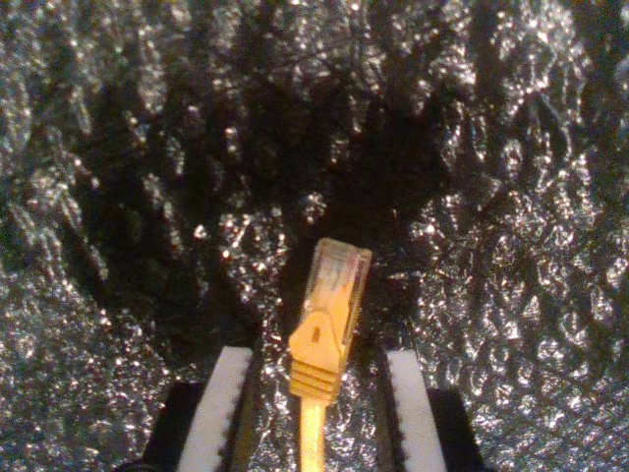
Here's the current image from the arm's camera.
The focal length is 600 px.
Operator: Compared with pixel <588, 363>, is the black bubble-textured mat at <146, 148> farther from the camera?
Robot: No.
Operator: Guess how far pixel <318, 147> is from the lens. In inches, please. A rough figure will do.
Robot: 5 in.
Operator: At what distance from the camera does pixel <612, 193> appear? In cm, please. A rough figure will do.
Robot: 13 cm.
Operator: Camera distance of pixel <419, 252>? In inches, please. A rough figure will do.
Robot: 5 in.
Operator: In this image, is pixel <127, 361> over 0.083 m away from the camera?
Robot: Yes.
